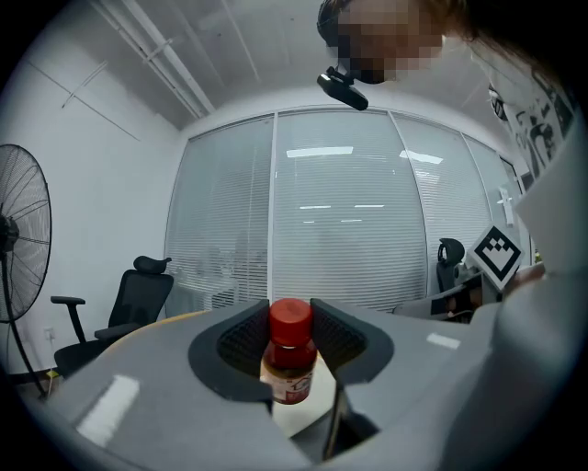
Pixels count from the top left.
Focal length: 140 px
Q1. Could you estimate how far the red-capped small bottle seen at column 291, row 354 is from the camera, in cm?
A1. ~9.5 centimeters.

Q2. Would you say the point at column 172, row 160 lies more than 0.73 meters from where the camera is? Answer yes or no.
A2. Yes.

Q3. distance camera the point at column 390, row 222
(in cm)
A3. ~83.7 centimeters.

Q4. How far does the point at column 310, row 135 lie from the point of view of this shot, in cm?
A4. ~101.5 centimeters.

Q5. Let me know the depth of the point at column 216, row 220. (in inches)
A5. ~40.0 inches.

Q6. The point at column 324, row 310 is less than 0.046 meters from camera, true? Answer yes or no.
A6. No.

